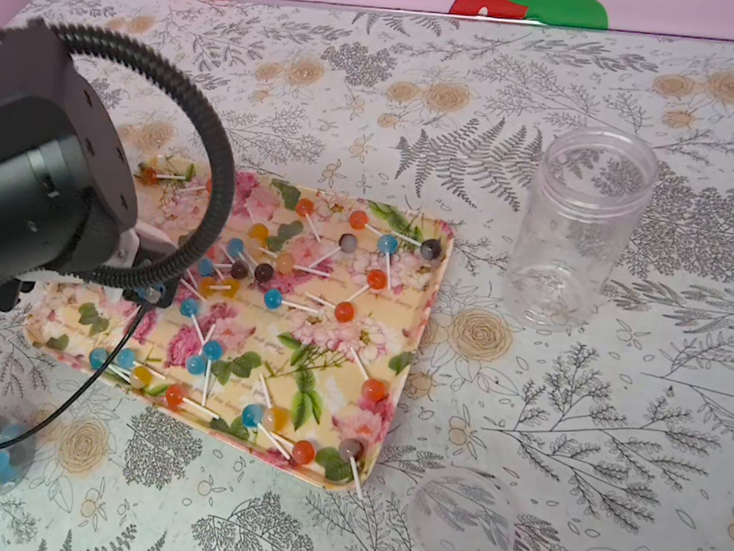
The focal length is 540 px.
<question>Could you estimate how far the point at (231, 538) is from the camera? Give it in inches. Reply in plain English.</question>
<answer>The point at (231, 538) appears at a camera distance of 12.7 in.</answer>
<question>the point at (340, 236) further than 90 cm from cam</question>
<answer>No.</answer>
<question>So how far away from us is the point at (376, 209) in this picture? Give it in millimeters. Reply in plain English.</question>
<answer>Measured from the camera, the point at (376, 209) is 456 mm away.</answer>
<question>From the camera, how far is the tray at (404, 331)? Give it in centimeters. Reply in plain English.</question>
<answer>Looking through the camera, the tray at (404, 331) is about 40.3 cm away.</answer>
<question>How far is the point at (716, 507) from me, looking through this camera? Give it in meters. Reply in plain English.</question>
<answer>The estimated depth of the point at (716, 507) from the camera is 0.348 m.</answer>
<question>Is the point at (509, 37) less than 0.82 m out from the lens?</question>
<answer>Yes.</answer>
